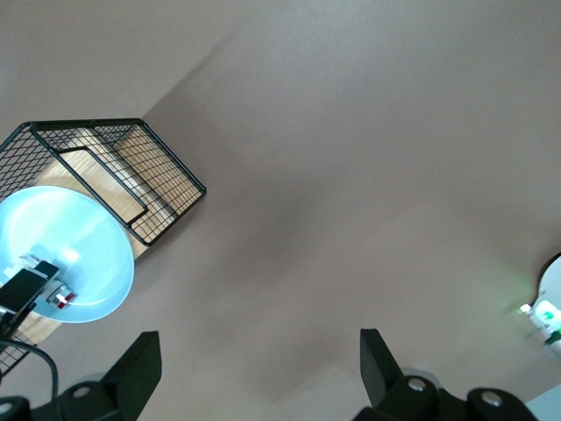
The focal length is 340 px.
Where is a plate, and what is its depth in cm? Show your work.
Location: (53, 224)
Opposite edges: (67, 189), (67, 322)
Span in the image = 322 - 189 = 133 px
Actual span ~ 17.0 cm
Distance from the camera = focal length * actual span / span in the image = 340 * 17.0 / 133 = 43.5 cm
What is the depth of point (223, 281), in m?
0.622
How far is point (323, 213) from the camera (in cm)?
57.7
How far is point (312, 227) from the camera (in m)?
0.585
